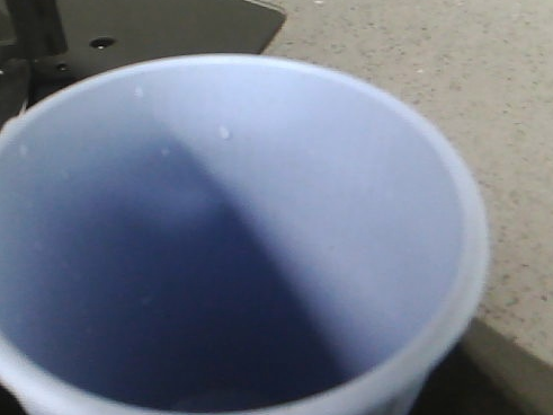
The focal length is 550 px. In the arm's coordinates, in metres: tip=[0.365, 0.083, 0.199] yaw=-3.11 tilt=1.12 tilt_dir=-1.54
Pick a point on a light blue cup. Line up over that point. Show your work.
Light blue cup: pixel (206, 249)
Where the gripper would land: (224, 397)
Offset right in the image ≈ -0.003 m
Offset up in the image ≈ 0.019 m
Image right, in the arm's axes = (cos(yaw), sin(yaw)) = (cos(-3.11), sin(-3.11)) = (-1.000, -0.032)
Image up, in the arm's axes = (-sin(yaw), cos(yaw)) = (0.032, -1.000)
Move = offset right * image right + offset up * image up = -0.003 * (-1.000, -0.032) + 0.019 * (0.032, -1.000) = (0.004, -0.019) m
New position = tip + move = (0.365, 0.083) + (0.004, -0.019) = (0.369, 0.064) m
Length of the move = sqrt(0.004^2 + (-0.019)^2) = 0.019 m
Lined up to begin with (within 0.02 m)? 0.019 < 0.02, so yes
